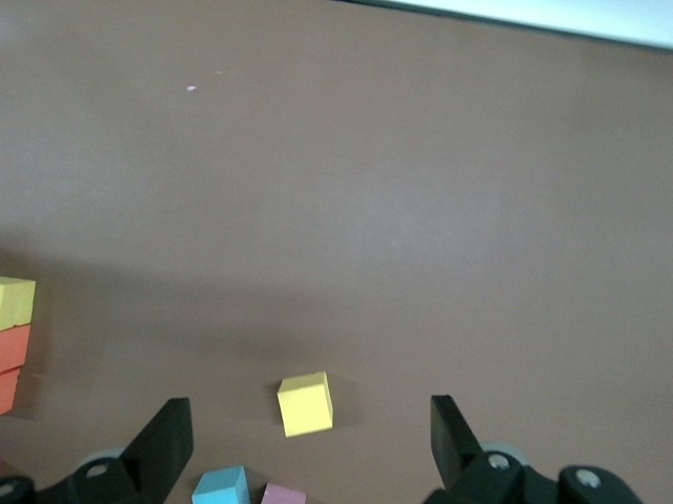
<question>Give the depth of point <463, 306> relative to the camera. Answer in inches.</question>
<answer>Maybe 23.3in.</answer>
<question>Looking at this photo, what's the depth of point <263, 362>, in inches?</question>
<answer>Estimated at 23.4in.</answer>
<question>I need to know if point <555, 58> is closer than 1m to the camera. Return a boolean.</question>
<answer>true</answer>
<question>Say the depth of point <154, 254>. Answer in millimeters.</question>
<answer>It's 593mm away.</answer>
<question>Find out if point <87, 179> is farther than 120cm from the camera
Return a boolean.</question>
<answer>false</answer>
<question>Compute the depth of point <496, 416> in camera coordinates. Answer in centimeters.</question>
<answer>59.4cm, roughly.</answer>
